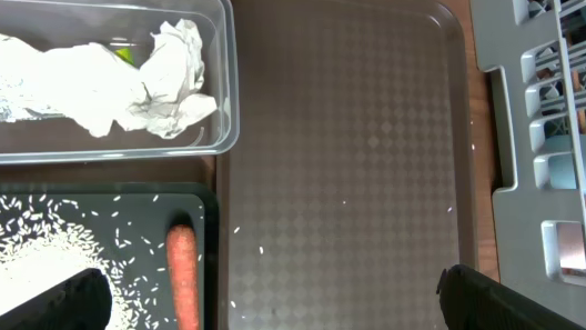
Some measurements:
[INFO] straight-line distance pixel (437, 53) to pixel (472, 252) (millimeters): 248
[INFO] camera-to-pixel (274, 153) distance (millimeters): 380
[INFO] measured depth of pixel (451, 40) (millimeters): 469
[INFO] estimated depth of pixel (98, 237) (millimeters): 317
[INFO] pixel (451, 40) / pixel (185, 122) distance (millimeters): 356
